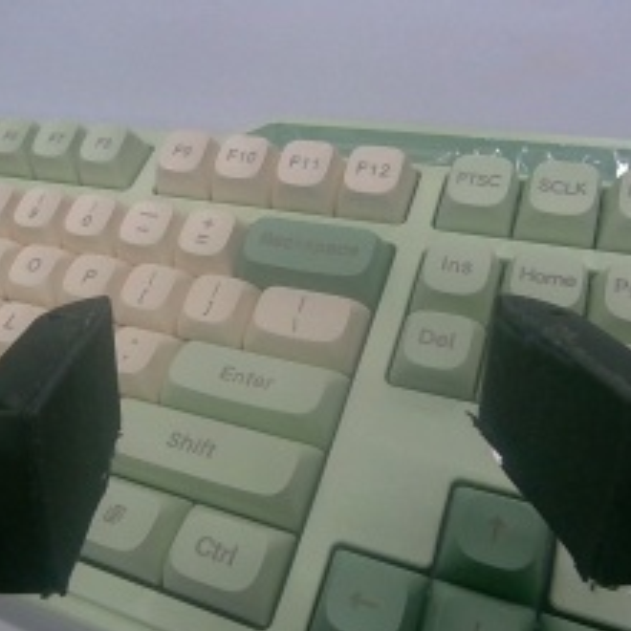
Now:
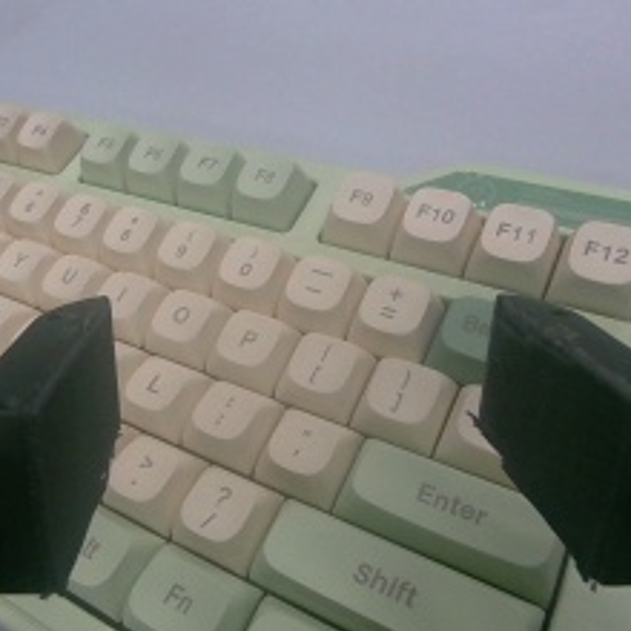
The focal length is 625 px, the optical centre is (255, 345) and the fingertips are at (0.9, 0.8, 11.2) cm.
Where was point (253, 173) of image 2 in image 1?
[94, 142]
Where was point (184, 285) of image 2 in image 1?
[37, 240]
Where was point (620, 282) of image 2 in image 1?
[384, 191]
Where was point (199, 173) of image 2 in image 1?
[50, 147]
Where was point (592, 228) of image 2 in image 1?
[361, 151]
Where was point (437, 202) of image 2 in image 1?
[242, 146]
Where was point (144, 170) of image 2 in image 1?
[2, 150]
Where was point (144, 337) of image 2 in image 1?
[4, 287]
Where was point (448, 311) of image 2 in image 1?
[250, 230]
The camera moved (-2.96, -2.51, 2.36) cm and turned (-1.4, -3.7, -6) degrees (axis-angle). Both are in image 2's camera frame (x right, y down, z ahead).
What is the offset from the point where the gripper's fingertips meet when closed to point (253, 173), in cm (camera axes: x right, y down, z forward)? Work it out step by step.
Match in image 1: (94, 142)
Lens distortion: small
With the camera's turn undone = (94, 142) rotated by (1.4, 3.7, 6) degrees = (158, 114)
Shift in x = 158 − 253 = -95 px
Pixels from centre = 158 − 255 = -97 px
Depth = (focal length × move right − pixels from centre × move ahead) / shift = (625 × (-2.96) − (-97) × 2.36) / (-95) = (-1850 − (-228.92)) / (-95) = -1621.08 / (-95) = 17.1 cm
Right of the camera = (x − centre x) × depth / focal length = (253 − 255) × 17.1 / 625 = -0.1 cm
Down from the camera = (y − centre y) × depth / focal length = (173 − 345) × 17.1 / 625 = -4.7 cm
Offset = (right, down, depth) − fingertips = (-0.1, -4.7, 17.1) − (0.9, 0.8, 11.2) = (-1.0, -5.5, 5.9) cm
Would the fingertips close on that exact spot? no
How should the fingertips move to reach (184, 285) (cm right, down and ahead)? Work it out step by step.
Match in image 1: (37, 240)
Lens distortion: small
With the camera's turn undone = (37, 240) rotated by (1.4, 3.7, 6) degrees = (93, 207)
Shift in x = 93 − 184 = -91 px
Pixels from centre = 93 − 255 = -162 px
Depth = (focal length × move right − pixels from centre × move ahead) / shift = (625 × (-2.96) − (-162) × 2.36) / (-91) = (-1850 − (-382.32)) / (-91) = -1467.68 / (-91) = 16.1 cm
Right of the camera = (x − centre x) × depth / focal length = (184 − 255) × 16.1 / 625 = -1.8 cm
Down from the camera = (y − centre y) × depth / focal length = (285 − 345) × 16.1 / 625 = -1.5 cm
Offset = (right, down, depth) − fingertips = (-1.8, -1.5, 16.1) − (0.9, 0.8, 11.2) = (-2.7, -2.3, 4.9) cm
Would the fingertips close on that exact spot? no
